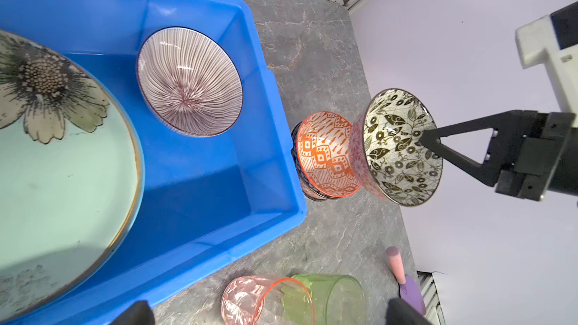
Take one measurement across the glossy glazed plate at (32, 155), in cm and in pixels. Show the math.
Actual size: about 19.0 cm
Edges: (31, 42), (31, 308)
Apparent size = 308 - 42 = 266 px
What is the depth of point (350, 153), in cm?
27.5
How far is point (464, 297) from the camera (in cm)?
59.9
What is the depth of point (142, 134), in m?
0.272
